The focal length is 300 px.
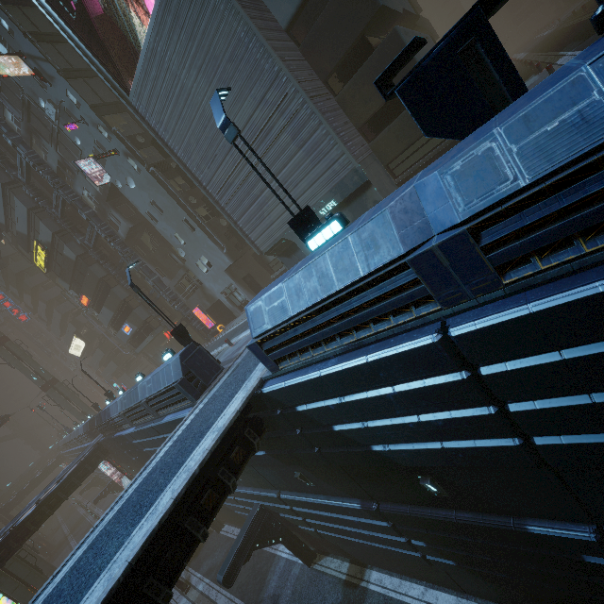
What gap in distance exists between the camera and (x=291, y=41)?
1561cm

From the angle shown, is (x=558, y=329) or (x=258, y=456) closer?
(x=558, y=329)

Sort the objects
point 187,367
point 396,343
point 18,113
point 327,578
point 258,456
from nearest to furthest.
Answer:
1. point 396,343
2. point 258,456
3. point 187,367
4. point 327,578
5. point 18,113

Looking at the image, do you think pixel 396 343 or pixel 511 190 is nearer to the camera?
pixel 511 190

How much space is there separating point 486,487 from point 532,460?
2.05 m

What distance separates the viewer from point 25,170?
1082 inches

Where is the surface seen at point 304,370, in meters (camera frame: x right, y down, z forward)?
(0.06, 1.83, 8.08)

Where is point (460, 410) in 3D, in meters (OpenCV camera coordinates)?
(3.19, 2.18, 6.09)

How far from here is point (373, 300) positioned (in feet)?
20.3

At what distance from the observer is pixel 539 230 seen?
4098 millimetres

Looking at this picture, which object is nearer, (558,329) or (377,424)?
(558,329)

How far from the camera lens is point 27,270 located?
160ft

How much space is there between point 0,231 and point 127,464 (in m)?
31.5

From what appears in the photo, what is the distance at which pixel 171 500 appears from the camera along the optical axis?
6.98 m

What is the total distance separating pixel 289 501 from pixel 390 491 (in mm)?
6647

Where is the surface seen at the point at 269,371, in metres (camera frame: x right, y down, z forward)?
(-1.03, 2.18, 9.51)

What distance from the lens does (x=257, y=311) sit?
27.8 ft

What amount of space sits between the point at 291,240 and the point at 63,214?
25.5 m

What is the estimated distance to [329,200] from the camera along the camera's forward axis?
16.7m

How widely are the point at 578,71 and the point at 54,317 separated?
66000 mm

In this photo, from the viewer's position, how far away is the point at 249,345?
880 cm

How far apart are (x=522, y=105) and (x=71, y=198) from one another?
33363mm

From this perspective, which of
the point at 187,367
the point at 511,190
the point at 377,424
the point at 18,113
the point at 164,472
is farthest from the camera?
the point at 18,113
